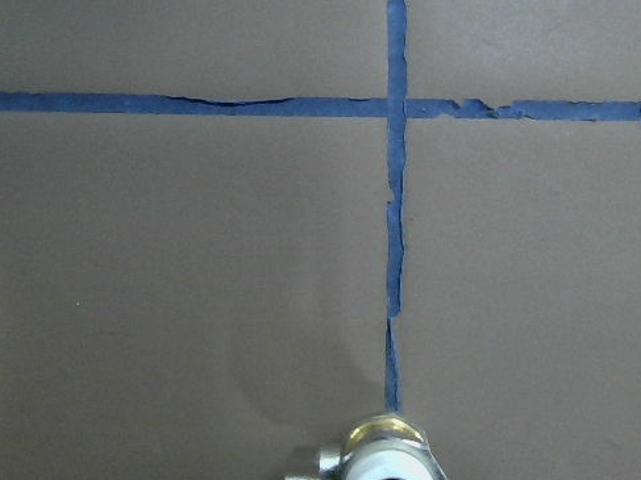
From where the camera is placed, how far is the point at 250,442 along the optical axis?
29.6 cm

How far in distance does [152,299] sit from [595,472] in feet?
0.77

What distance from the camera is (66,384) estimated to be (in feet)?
0.99

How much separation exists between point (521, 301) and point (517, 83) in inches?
4.36

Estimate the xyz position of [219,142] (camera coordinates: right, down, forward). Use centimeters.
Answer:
(-5.1, -4.9, 31.1)

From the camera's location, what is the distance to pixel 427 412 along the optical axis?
0.965 ft

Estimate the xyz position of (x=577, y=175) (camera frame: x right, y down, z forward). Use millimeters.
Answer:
(129, -33, 302)

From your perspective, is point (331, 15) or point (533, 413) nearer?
point (533, 413)

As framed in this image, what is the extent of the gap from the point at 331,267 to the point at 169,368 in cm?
9.4

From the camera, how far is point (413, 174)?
305 millimetres

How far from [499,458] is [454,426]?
0.088 ft

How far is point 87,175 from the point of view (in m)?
0.31

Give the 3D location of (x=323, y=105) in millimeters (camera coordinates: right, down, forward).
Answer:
(1, -68, 310)

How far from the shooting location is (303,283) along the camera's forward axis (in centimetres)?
30.2

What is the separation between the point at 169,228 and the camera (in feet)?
1.01

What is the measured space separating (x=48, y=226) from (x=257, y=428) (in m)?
0.14

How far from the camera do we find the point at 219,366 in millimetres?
300

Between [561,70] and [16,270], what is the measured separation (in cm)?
29.1

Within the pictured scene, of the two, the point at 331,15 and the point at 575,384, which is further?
the point at 331,15

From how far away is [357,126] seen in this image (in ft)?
1.01
